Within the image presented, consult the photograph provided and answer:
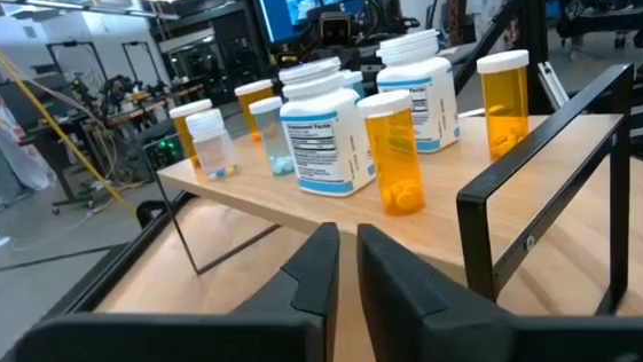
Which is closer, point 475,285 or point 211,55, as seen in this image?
point 475,285

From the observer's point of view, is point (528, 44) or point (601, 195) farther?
point (528, 44)

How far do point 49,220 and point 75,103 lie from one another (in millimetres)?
1370

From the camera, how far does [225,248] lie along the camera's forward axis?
537mm

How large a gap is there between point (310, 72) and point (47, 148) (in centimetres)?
514.4

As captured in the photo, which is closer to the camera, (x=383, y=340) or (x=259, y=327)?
(x=259, y=327)

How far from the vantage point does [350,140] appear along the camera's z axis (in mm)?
234

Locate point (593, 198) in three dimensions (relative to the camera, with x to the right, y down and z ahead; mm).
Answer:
(313, 21, 434)

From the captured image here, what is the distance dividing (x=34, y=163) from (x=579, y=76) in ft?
21.30

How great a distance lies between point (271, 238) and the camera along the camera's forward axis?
0.54 m

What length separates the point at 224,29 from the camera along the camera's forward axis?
4820 millimetres

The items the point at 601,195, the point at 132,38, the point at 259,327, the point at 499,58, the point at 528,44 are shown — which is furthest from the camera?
the point at 132,38

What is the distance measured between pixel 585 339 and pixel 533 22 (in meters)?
0.78

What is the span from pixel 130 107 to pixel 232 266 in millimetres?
4993

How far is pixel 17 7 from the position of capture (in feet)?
13.22

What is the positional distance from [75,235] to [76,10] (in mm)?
2728

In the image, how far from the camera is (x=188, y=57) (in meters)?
4.82

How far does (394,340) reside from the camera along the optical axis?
0.07 m

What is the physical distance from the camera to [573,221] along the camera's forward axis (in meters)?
0.40

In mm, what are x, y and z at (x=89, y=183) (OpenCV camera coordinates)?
(-2891, 36, 4512)

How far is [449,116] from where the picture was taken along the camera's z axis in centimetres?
27.4

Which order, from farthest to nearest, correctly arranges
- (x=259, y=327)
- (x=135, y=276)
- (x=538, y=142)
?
1. (x=135, y=276)
2. (x=538, y=142)
3. (x=259, y=327)

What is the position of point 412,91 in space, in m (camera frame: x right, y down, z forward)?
(0.064, -0.064, 0.264)
